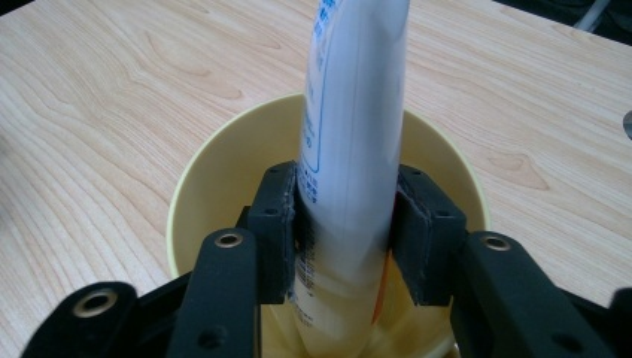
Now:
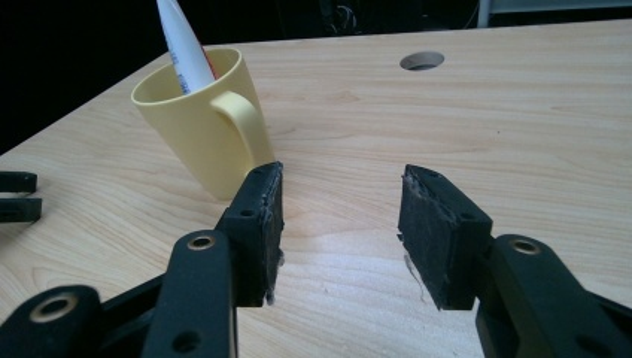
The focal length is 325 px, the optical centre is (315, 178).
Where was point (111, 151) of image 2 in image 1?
[110, 116]
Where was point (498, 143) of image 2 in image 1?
out of view
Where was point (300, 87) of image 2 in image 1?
[438, 104]
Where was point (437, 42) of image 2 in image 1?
out of view
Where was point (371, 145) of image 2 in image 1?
hidden
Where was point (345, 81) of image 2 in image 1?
[520, 126]
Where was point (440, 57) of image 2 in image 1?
out of view
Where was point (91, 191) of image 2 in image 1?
[70, 205]
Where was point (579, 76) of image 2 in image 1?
out of view
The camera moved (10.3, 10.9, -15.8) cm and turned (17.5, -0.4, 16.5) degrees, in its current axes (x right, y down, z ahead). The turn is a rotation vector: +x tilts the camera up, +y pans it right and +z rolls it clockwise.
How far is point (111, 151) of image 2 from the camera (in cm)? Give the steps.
Match in image 1: (110, 116)
Lens distortion: small
Corrected for the turn = (110, 116) rotated by (-17.5, 0.4, -16.5) degrees = (115, 276)
Shift in y = 276 - 151 = 125 px
Pixels from centre = 276 - 178 = 98 px
Depth = (focal length × move down - pixels from centre × move ahead) / shift = (325 × 10.9 - 98 × (-15.8)) / 125 = (3542.5 - (-1548.4)) / 125 = 5090.9 / 125 = 40.7 cm
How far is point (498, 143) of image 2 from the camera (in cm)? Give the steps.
Match in image 1: out of view, so can't triangulate
Depth by eye ≈ 25.0 cm
